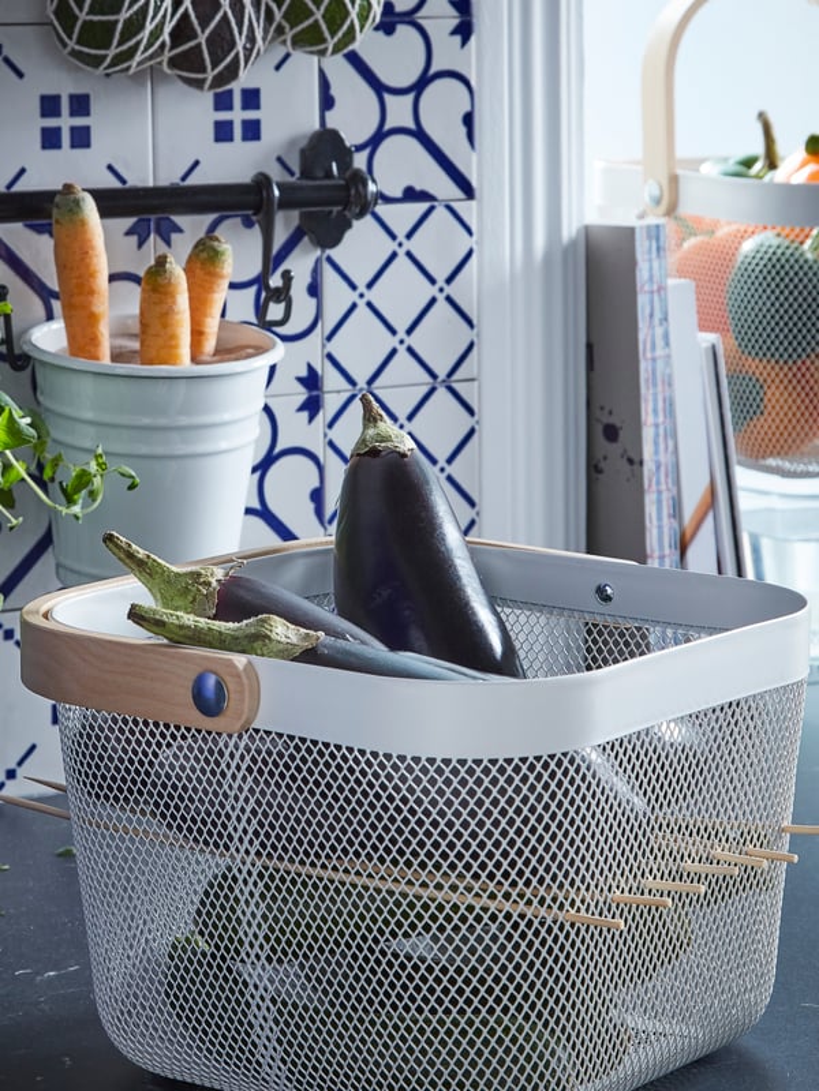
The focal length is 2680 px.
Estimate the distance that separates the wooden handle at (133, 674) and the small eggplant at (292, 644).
7 centimetres
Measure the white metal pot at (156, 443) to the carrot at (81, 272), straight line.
11 centimetres
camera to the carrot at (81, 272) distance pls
155 centimetres
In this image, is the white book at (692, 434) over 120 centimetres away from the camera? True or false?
True
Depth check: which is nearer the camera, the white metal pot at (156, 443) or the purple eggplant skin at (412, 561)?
The purple eggplant skin
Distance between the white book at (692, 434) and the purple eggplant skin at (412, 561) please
62 centimetres
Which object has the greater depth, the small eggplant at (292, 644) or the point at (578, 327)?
The point at (578, 327)
